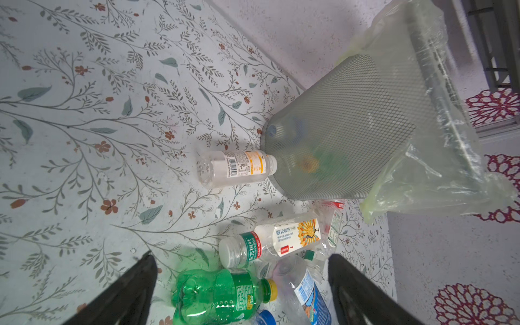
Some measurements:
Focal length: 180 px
Q: If someone viewed this photo upside down, would the green bottle @ 219,297 look lower than the white-labelled bottle @ 224,168 to them?
(A) no
(B) yes
A: (A)
Q: If the image is read out row by row starting from the top, is the sunflower-label bottle @ 275,239 reached before the white-labelled bottle @ 224,168?
(A) no
(B) yes
A: (A)
Q: When a scanner sweeps this picture from top to bottom, does it reach the sunflower-label bottle @ 275,239 later than the green bottle @ 219,297?
(A) no
(B) yes
A: (A)
